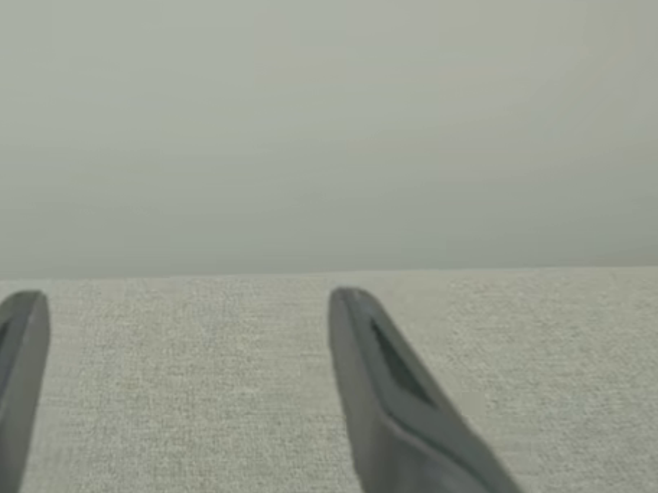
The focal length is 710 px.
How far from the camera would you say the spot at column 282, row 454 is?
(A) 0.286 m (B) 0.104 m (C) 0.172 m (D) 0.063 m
A
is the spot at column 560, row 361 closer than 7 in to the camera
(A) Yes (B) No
B
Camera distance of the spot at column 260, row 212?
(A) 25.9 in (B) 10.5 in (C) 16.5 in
A
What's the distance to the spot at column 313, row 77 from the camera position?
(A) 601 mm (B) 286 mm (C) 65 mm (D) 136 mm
A
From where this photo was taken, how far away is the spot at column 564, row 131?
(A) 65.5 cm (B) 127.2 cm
A
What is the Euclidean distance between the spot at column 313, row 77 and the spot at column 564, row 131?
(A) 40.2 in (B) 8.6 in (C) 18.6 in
B
